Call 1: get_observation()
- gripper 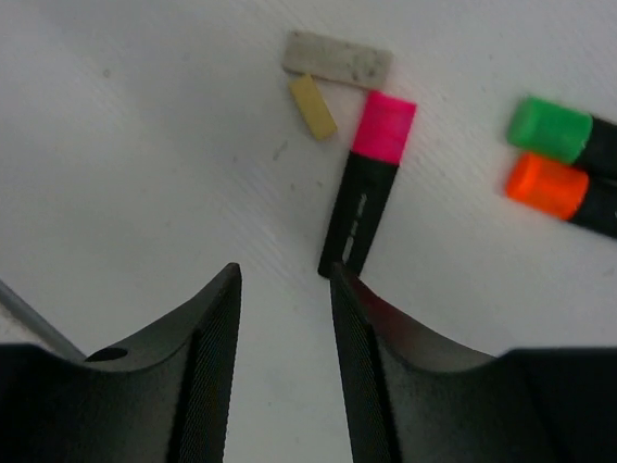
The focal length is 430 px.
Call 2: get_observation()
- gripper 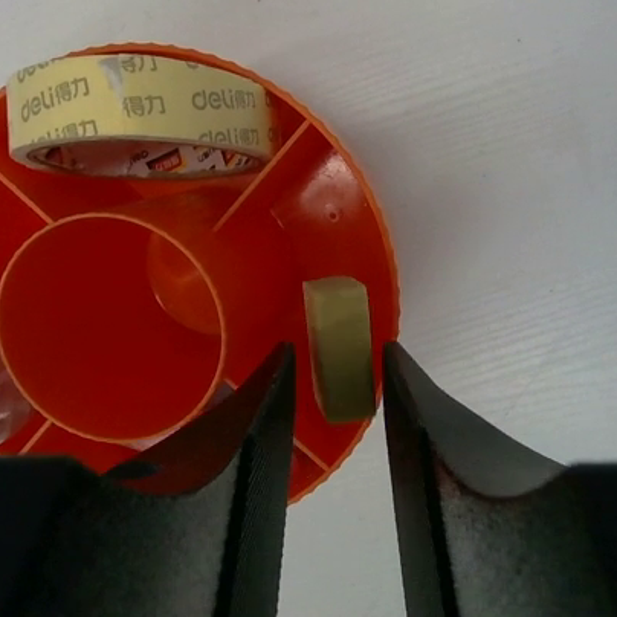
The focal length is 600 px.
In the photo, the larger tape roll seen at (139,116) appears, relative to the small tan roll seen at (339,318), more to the left.
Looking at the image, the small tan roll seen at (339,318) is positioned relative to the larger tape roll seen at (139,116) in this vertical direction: down.
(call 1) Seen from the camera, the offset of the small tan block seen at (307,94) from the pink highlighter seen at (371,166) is 34 mm to the left, 35 mm up and 8 mm back.
